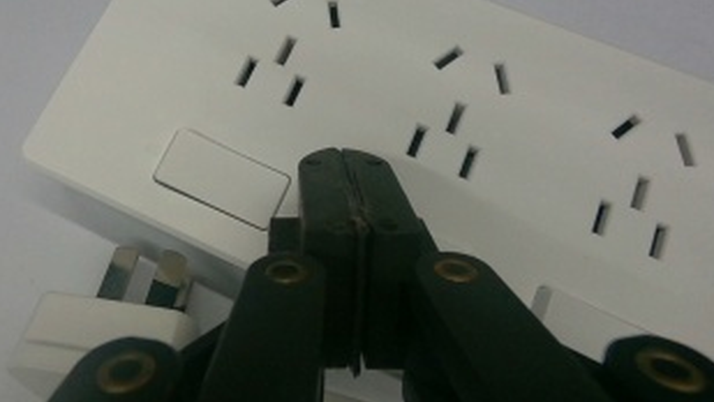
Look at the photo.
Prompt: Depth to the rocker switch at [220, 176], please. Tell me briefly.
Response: 11.6 centimeters from the camera.

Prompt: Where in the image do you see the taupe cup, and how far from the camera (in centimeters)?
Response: I can't see the taupe cup here.

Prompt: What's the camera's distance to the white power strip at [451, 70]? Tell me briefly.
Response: Estimated at 12.2 centimeters.

